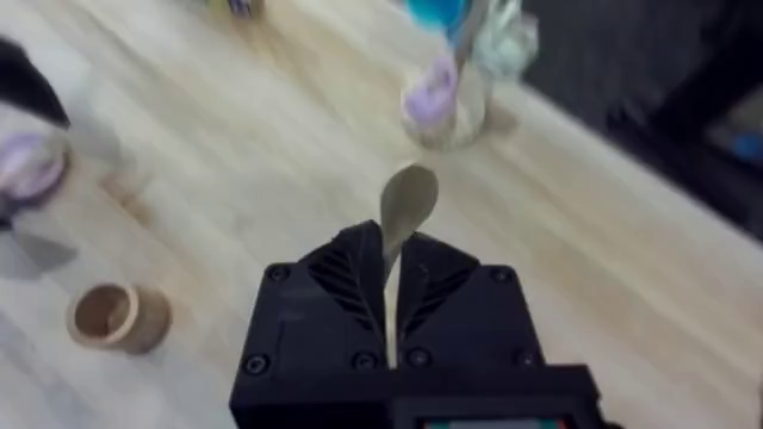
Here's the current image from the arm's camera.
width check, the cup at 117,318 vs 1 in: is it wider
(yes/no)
Yes

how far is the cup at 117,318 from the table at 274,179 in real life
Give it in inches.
7.8 in

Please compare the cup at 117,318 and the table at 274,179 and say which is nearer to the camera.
The cup

